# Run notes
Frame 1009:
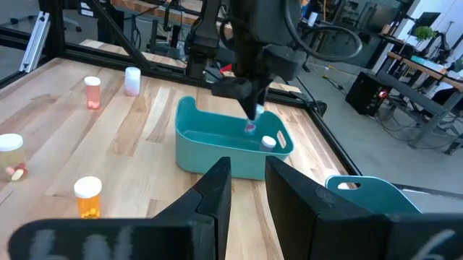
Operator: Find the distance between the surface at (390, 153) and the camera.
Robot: roughly 2.369 m
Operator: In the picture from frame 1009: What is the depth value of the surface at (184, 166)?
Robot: roughly 0.383 m
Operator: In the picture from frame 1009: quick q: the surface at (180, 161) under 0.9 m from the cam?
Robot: yes
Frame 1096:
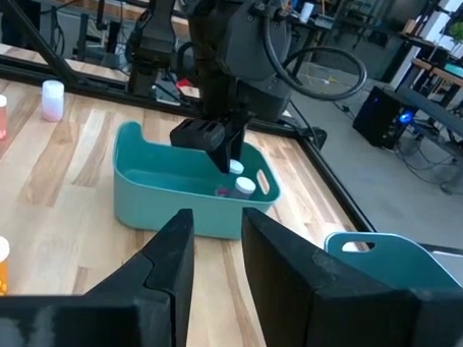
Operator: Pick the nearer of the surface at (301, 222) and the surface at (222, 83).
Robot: the surface at (222, 83)
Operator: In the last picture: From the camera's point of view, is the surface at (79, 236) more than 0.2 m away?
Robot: yes
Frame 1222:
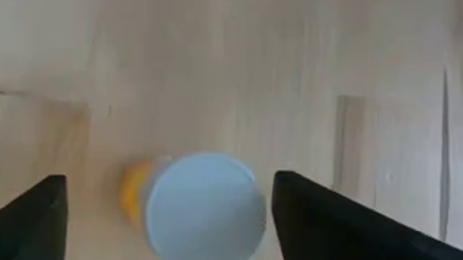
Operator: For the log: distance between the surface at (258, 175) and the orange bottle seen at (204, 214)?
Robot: roughly 0.066 m
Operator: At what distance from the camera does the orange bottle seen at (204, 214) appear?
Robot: roughly 0.095 m
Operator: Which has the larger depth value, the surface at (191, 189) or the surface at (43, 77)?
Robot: the surface at (43, 77)
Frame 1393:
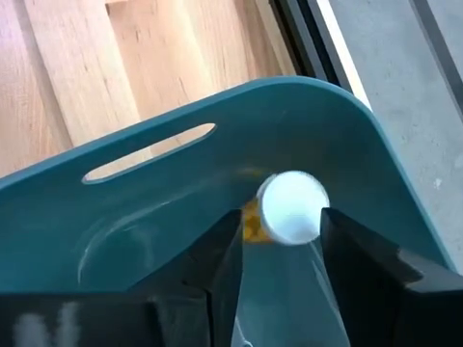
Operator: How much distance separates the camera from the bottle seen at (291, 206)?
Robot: roughly 0.109 m
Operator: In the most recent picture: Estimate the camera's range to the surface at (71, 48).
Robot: roughly 0.172 m
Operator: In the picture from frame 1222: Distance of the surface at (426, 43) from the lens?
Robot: roughly 0.186 m
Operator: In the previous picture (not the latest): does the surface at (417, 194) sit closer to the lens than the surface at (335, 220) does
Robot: no
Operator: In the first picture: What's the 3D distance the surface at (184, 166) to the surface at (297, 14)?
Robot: roughly 0.273 m
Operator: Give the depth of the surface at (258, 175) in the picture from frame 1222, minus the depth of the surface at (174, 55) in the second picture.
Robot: -0.459 m
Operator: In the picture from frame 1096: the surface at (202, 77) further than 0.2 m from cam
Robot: yes
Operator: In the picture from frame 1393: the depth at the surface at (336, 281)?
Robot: roughly 0.099 m
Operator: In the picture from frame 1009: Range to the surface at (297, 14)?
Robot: roughly 0.286 m
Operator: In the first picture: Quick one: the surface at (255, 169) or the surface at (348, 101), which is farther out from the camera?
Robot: the surface at (348, 101)
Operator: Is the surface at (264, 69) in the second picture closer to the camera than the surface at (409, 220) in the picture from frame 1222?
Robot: no
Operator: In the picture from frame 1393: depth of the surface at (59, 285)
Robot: roughly 0.138 m
